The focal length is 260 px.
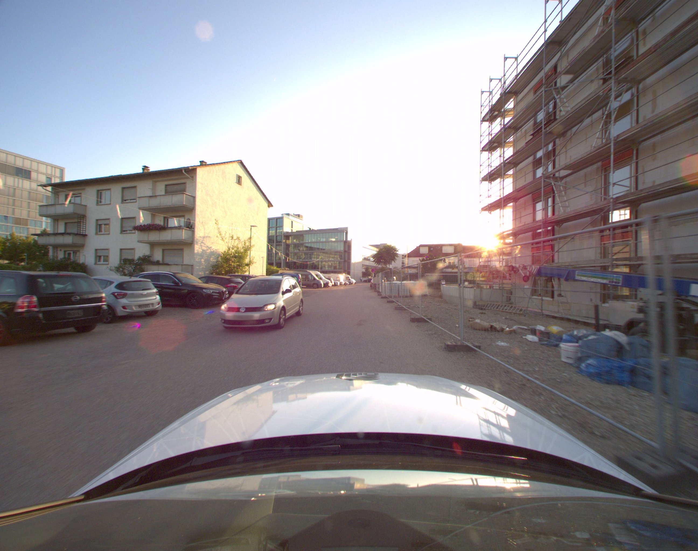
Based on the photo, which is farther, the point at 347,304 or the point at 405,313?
the point at 347,304

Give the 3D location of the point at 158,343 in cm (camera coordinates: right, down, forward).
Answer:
(-451, 159, 602)

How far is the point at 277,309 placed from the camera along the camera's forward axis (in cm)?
769

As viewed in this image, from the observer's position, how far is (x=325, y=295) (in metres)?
22.5

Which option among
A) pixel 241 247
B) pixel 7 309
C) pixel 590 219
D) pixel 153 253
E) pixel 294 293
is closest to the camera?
pixel 7 309

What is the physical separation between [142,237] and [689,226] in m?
30.5

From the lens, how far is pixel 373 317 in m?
9.84

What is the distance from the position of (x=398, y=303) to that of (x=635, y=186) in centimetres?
1019

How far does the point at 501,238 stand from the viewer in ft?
53.0

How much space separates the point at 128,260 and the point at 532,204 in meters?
29.7

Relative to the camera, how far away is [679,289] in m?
5.13

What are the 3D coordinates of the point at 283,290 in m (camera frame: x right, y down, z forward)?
(-2.28, 0.53, 8.49)

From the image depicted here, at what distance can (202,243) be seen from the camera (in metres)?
21.8

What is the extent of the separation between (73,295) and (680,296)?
13515 millimetres

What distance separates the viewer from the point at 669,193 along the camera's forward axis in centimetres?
758

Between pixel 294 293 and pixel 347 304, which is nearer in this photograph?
pixel 294 293

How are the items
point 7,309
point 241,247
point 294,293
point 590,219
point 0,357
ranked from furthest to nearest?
point 241,247 → point 590,219 → point 294,293 → point 7,309 → point 0,357

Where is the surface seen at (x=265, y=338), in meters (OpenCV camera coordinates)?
(-2.22, 1.59, 6.54)

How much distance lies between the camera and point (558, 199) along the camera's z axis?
11787 millimetres

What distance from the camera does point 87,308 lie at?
646 centimetres

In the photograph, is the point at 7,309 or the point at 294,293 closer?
the point at 7,309

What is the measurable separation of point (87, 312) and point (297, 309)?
5.61 metres

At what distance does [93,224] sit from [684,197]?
38.2m
